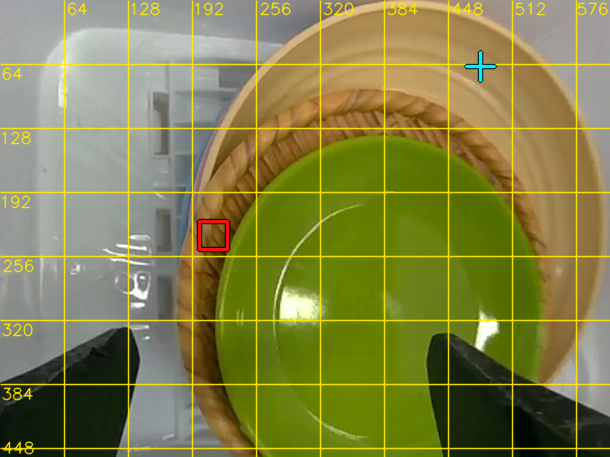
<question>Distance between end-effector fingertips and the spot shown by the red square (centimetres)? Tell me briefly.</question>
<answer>6.9 centimetres, roughly.</answer>
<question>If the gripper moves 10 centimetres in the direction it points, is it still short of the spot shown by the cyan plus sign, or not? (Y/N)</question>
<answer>Y.</answer>
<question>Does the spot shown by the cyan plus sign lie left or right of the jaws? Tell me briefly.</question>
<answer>Right, no doubt.</answer>
